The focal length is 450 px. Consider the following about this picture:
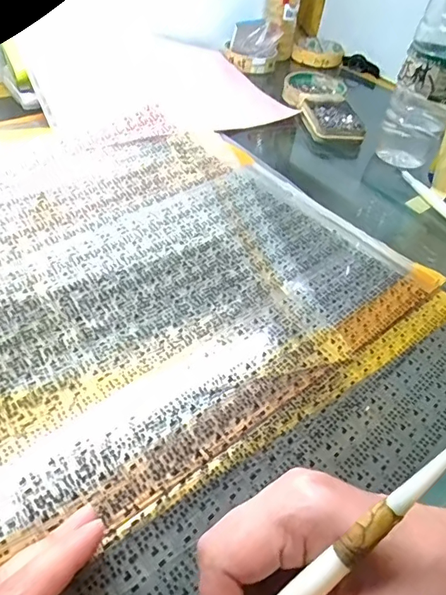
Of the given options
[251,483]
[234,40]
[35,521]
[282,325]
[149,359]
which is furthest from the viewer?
[234,40]

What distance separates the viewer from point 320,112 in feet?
1.930

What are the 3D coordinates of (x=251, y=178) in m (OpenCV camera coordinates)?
(0.028, -0.118, 0.442)

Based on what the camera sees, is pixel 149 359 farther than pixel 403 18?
No

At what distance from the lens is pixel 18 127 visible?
46.9cm

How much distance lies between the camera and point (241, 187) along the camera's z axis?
427 millimetres

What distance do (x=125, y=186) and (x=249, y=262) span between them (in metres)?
0.146

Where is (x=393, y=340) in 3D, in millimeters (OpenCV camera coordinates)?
(118, 30, 310)

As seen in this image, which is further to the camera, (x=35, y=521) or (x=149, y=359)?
(x=149, y=359)

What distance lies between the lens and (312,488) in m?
0.171

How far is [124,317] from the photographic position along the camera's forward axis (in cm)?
29.6

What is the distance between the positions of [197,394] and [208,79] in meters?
0.500

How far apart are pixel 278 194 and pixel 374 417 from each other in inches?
9.20

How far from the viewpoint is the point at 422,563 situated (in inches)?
6.38

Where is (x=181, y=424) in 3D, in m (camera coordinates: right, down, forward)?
(-0.023, 0.070, 0.248)

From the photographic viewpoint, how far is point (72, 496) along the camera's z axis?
216mm

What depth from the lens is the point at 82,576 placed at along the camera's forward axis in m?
0.196

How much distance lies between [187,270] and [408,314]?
0.544 ft

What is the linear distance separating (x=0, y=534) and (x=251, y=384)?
0.146 m

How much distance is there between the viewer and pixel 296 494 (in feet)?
0.559

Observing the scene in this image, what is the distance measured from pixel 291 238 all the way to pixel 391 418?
170 mm

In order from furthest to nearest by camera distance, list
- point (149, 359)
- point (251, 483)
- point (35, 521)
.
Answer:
point (149, 359) → point (251, 483) → point (35, 521)

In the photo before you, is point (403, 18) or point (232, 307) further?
point (403, 18)
